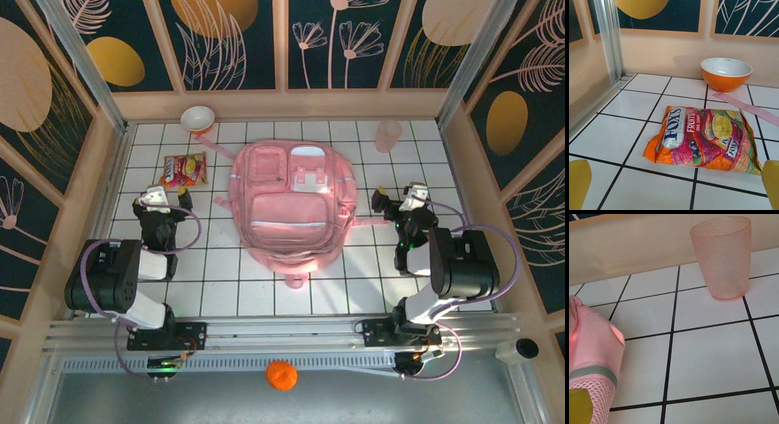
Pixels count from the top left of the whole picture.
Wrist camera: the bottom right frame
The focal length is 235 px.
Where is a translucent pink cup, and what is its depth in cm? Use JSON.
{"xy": [722, 257], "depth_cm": 28.3}
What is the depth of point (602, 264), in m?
0.488
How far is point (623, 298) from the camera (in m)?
0.396
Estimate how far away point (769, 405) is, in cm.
19.6
